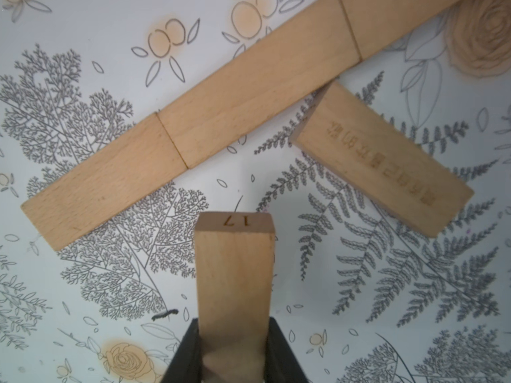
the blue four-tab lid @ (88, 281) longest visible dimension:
not in the image
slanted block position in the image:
(381, 156)
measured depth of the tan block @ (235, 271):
73 millimeters
